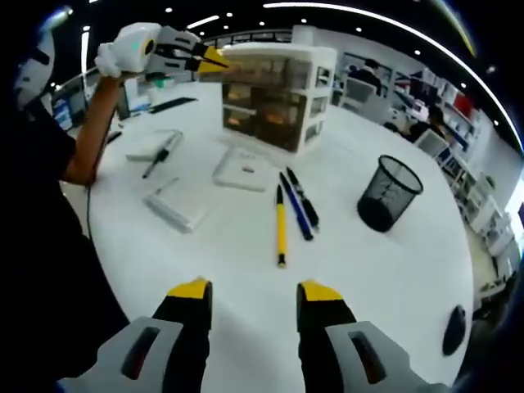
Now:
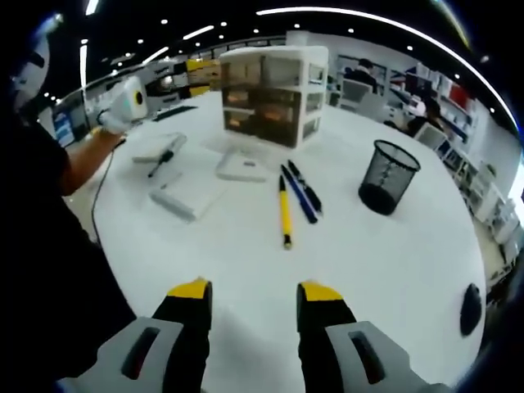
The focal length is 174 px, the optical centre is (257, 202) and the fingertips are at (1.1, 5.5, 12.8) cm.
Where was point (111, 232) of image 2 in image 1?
[105, 237]
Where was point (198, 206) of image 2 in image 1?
[193, 216]
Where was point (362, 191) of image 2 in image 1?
[361, 205]
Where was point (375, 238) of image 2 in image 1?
[370, 257]
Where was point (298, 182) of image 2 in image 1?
[296, 194]
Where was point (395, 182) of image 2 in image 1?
[395, 197]
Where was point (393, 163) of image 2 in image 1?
[396, 184]
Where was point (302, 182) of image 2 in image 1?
[300, 194]
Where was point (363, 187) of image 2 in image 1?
[362, 201]
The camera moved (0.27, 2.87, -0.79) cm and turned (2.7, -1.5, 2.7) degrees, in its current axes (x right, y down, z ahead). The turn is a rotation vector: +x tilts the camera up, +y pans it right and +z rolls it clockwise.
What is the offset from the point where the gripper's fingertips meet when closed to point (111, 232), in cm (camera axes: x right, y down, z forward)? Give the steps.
Same point in image 1: (105, 237)
Lens distortion: too large to triangulate
Estimated depth ≈ 20.2 cm
Right of the camera ≈ -23.2 cm
Down from the camera ≈ 4.7 cm
From the fingertips = (right, down, depth) − fingertips = (-23.2, 4.7, 20.2) − (1.1, 5.5, 12.8) = (-24.3, -0.8, 7.4) cm
Between the fingers? no
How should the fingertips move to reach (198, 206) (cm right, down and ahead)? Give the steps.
Same point in image 1: (193, 216)
Lens distortion: small
With the camera's turn undone = (193, 216) rotated by (-2.7, 1.5, -2.7) degrees = (199, 227)
Shift in y = 227 − 206 = 21 px
Pixels from centre = 227 − 202 = 25 px
Depth = (focal length × move down − pixels from centre × move ahead) / shift = (174 × 2.87 − 25 × (-0.79)) / 21 = (499.38 − (-19.75)) / 21 = 519.13 / 21 = 24.7 cm
Right of the camera ≈ -8.7 cm
Down from the camera ≈ 0.5 cm
From the fingertips = (right, down, depth) − fingertips = (-8.7, 0.5, 24.7) − (1.1, 5.5, 12.8) = (-9.8, -5.0, 11.9) cm
Between the fingers? no
